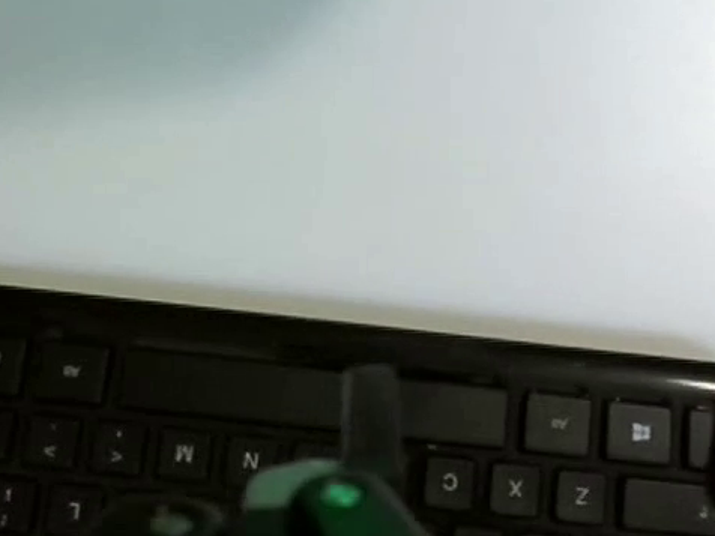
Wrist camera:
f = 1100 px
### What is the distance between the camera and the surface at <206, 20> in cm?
35.5

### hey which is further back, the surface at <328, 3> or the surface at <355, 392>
surface at <328, 3>

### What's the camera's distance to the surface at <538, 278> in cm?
34.2

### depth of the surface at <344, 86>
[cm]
35.3

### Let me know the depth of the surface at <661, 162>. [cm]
35.1

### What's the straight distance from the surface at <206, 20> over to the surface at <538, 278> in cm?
13.3

